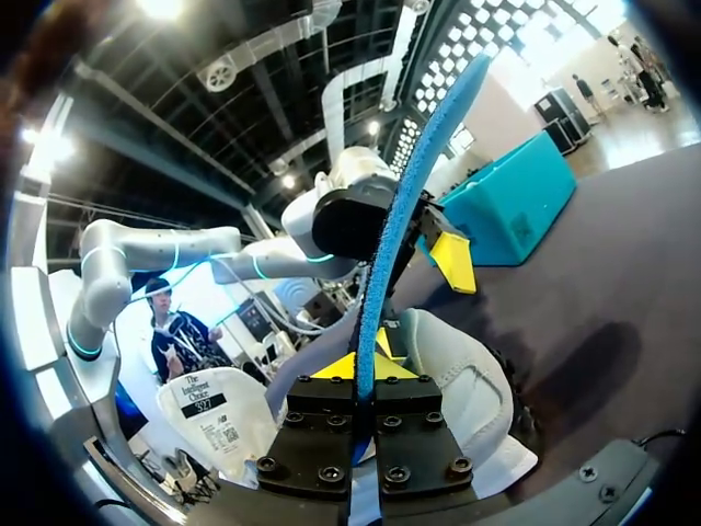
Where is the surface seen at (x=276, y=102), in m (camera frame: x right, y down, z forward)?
(-1.835, -3.435, 3.564)

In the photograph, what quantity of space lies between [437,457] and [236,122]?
208.57 inches

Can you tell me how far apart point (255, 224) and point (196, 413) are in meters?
6.718

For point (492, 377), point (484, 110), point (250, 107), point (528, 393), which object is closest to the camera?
point (492, 377)

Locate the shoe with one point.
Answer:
(448, 382)

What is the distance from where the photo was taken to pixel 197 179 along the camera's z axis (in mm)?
3560

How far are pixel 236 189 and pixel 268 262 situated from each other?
614.1 centimetres

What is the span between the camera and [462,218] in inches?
14.35

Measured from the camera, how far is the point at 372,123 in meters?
6.227

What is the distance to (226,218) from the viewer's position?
18.541ft

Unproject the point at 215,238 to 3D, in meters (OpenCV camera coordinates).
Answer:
(-0.415, -0.086, 0.534)

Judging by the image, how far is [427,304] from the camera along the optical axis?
0.442 m

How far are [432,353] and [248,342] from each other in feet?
15.391

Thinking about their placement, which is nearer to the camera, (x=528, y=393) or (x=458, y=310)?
(x=528, y=393)

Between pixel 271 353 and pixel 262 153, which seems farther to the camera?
pixel 262 153

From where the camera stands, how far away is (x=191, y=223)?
15.087 ft

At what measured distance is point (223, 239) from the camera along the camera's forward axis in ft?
1.810

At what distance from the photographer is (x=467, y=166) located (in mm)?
5850

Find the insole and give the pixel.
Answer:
[412,208]
